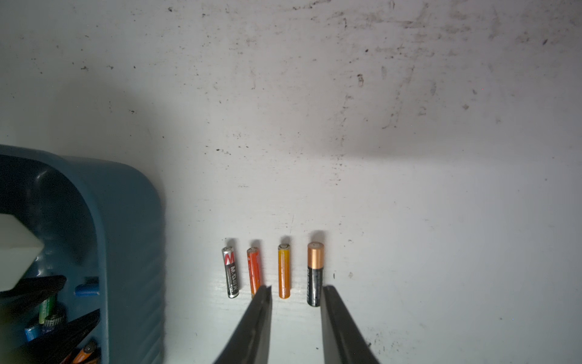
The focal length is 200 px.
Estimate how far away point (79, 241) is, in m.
0.20
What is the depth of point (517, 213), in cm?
15.8
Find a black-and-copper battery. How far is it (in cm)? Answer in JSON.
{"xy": [316, 252], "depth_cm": 16.6}
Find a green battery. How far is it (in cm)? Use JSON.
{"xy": [49, 300], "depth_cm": 20.8}
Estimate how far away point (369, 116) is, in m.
0.16
